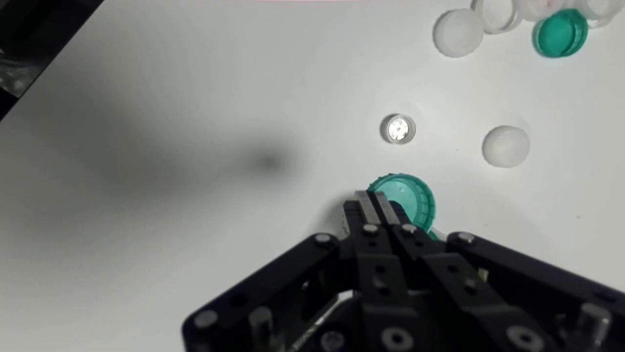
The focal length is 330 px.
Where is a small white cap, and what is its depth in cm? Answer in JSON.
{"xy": [459, 30], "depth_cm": 29.6}
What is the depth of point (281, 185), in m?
0.309
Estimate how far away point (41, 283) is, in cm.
30.8
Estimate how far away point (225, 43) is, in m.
0.282
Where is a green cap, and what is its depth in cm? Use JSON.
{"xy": [560, 32], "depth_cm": 30.2}
